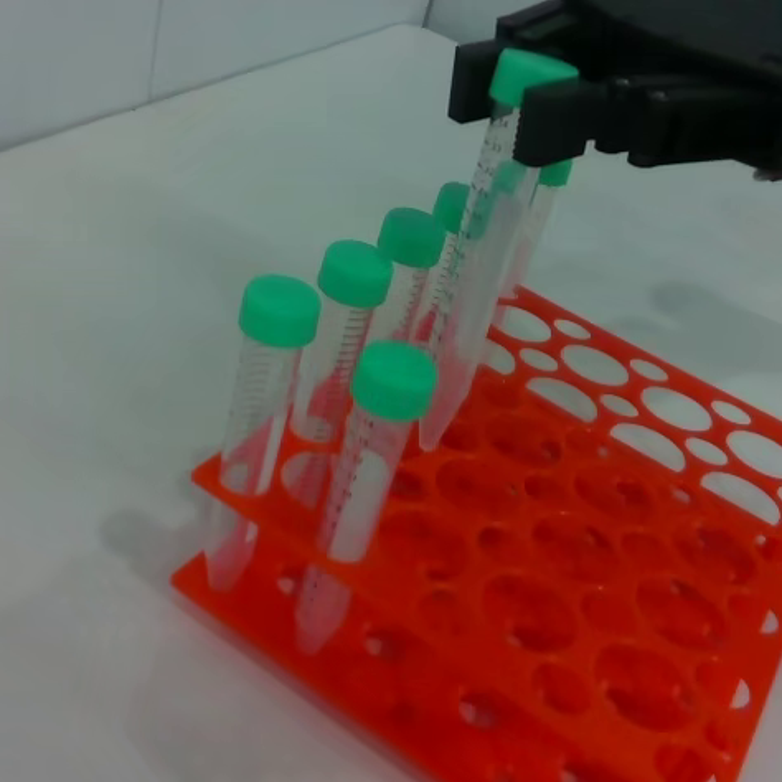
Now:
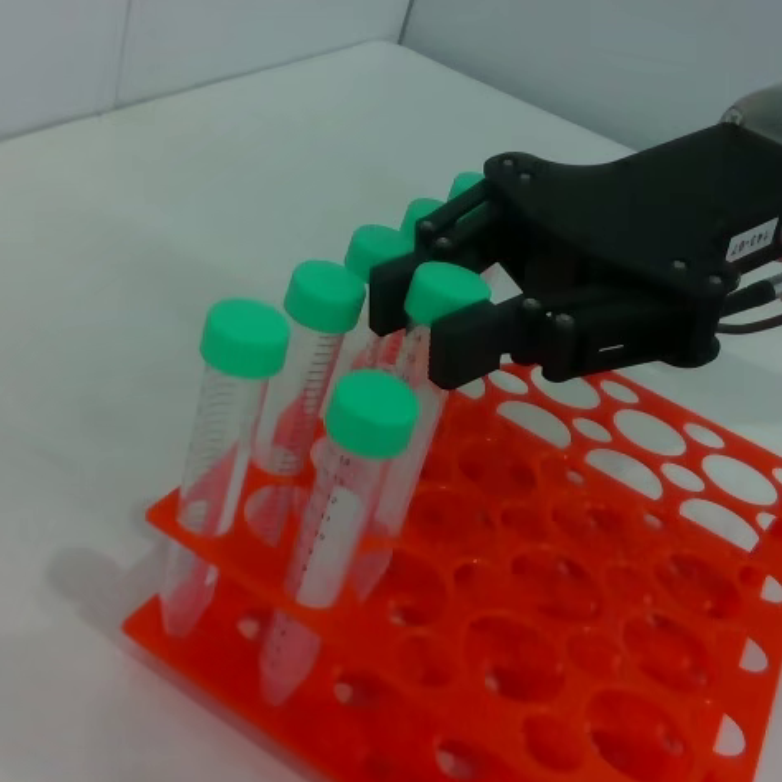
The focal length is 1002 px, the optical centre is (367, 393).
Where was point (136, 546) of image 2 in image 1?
[181, 508]
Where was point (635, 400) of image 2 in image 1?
[664, 377]
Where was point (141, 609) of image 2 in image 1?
[187, 565]
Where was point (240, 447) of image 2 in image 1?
[276, 415]
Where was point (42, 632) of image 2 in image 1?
[95, 586]
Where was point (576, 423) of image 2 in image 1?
[603, 398]
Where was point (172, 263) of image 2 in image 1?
[212, 245]
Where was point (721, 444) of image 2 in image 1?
[748, 421]
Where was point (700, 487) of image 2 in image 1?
[723, 461]
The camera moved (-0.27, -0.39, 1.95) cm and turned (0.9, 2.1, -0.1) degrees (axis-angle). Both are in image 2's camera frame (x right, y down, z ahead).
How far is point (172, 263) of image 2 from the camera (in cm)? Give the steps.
Same point in image 1: (212, 245)
Lens distortion: small
With the camera's turn undone = (212, 245) rotated by (-0.9, -2.1, 0.1) degrees = (175, 260)
Parallax in x = 175 - 172 = 3 px, too small to triangulate
Estimated depth ≈ 48.2 cm
